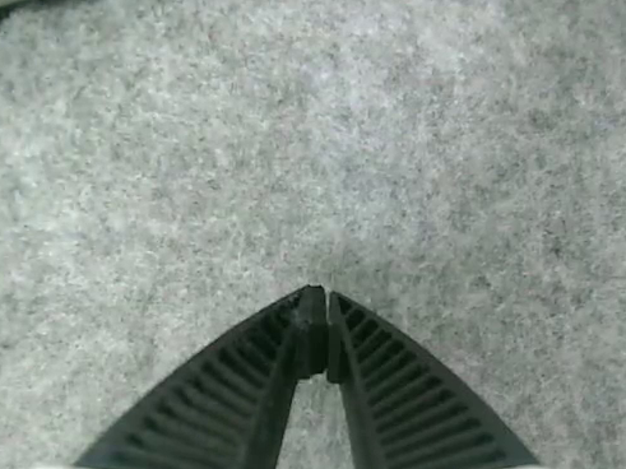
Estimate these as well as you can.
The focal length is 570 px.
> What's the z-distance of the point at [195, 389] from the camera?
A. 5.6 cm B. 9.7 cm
B.
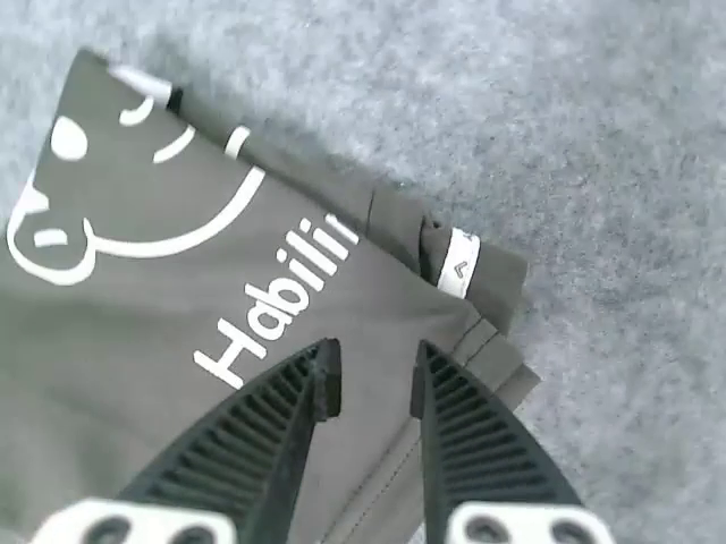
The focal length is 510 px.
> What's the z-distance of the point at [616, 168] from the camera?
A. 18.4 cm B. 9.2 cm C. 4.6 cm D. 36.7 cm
A.
